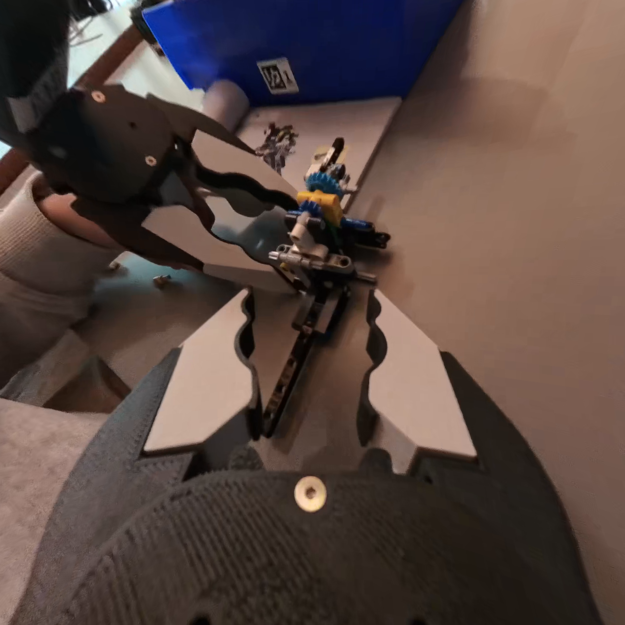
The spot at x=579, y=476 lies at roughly 10.8 cm from the camera.
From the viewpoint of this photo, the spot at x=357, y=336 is 16.6 cm away.
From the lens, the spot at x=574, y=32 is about 19.9 cm away.
